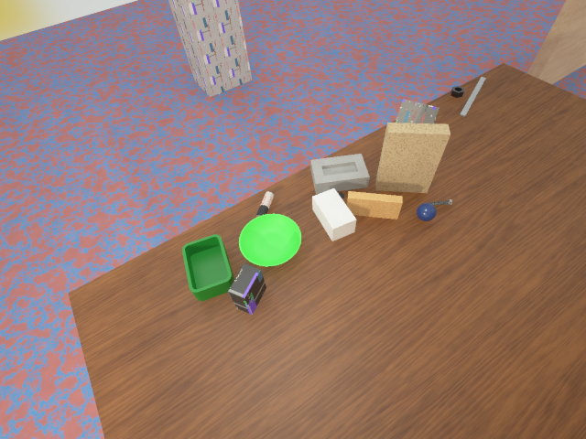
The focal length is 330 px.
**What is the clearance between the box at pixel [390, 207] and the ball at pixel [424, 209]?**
Roughly 4cm

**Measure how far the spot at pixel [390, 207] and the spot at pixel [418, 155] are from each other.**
Roughly 12cm

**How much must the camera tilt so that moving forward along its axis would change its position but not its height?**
Roughly 53 deg

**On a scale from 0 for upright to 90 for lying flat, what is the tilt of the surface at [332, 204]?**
Roughly 90 deg

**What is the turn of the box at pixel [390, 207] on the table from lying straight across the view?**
Roughly 10 deg

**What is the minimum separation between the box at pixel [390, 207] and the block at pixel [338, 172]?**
Roughly 5cm

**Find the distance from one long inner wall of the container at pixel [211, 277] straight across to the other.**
Roughly 7cm

